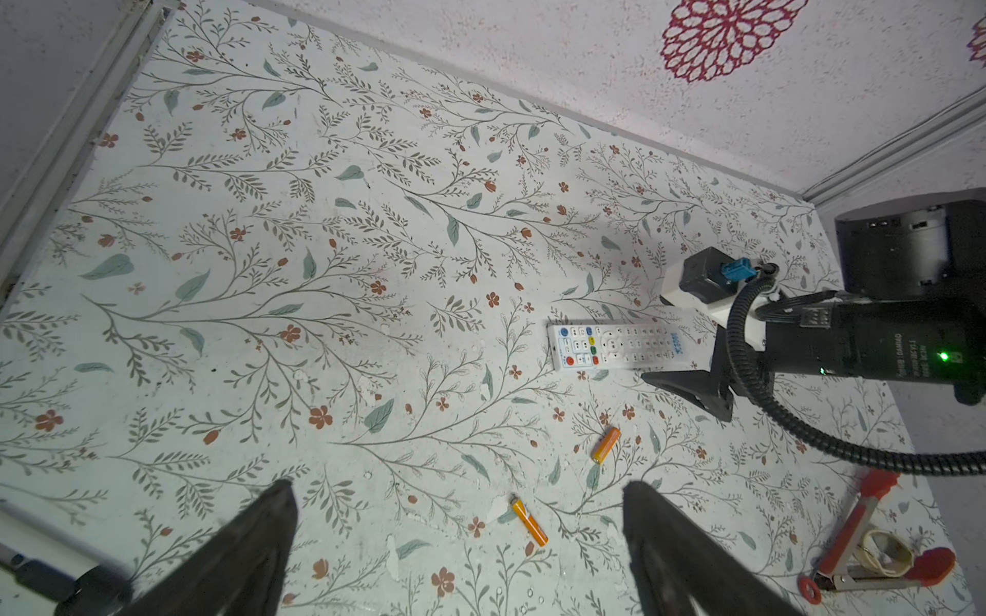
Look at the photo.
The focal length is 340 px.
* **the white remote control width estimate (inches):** 2.1
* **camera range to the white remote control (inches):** 16.1
